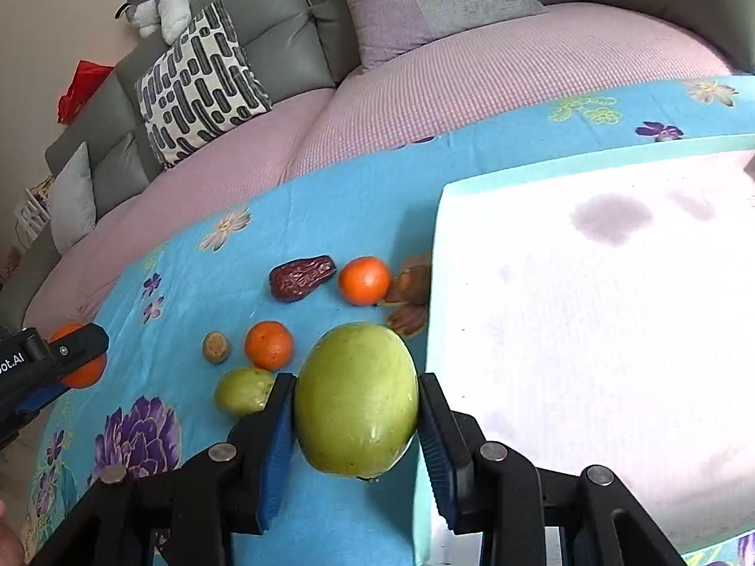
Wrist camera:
* **the green fruit at (355, 397)_width:** 36 millimeters
* **camera range to the dark date at (301, 276):** 285 millimeters
* **closer one (the small brown fruit at (217, 346), the shallow mint-edged white box at (619, 321)):** The shallow mint-edged white box
* **the green fruit at (355, 397) camera distance:** 96 millimeters
